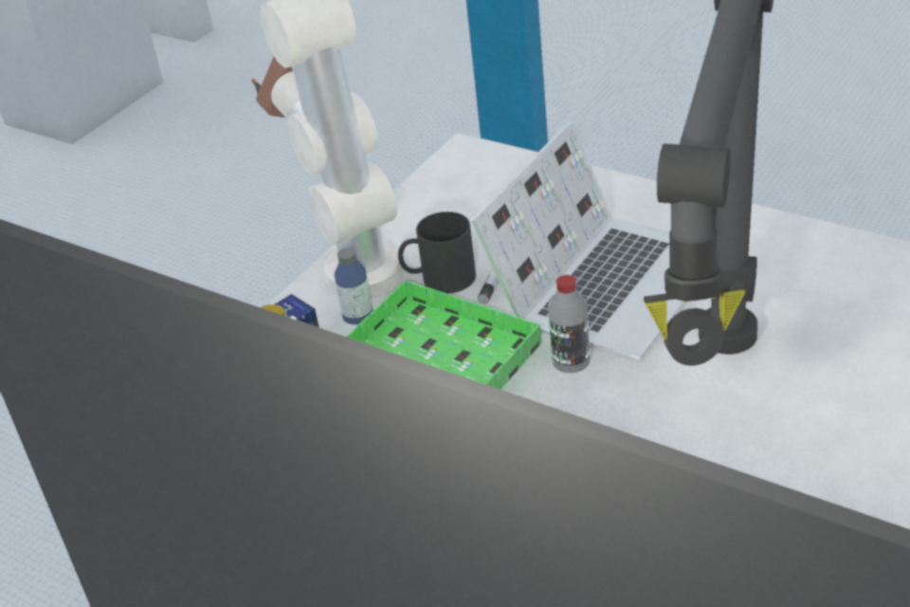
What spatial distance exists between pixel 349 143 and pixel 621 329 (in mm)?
525

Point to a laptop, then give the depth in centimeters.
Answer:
(578, 242), 228.2 centimeters

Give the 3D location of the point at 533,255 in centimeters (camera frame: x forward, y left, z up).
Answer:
(218.7, -12.8, 7.8)

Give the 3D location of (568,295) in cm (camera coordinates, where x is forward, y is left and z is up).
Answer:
(199.4, -16.9, 1.2)

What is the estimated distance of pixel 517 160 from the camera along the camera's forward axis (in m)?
2.565

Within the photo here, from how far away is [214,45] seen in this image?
4786 millimetres

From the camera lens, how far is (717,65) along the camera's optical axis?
165.0 cm

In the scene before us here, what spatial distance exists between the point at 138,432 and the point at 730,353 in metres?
0.907

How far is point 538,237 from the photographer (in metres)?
2.200

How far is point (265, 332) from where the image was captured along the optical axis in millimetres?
1395

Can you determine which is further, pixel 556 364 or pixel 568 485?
pixel 556 364

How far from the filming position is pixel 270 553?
1.676 m

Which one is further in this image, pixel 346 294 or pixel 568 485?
pixel 346 294

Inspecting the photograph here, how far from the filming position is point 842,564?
1.123 metres

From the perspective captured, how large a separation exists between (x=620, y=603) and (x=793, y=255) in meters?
1.068

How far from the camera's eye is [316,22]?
202.2 cm

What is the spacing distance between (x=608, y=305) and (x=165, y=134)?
2516mm

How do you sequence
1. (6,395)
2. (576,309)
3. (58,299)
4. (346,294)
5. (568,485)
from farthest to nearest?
(346,294), (576,309), (6,395), (58,299), (568,485)
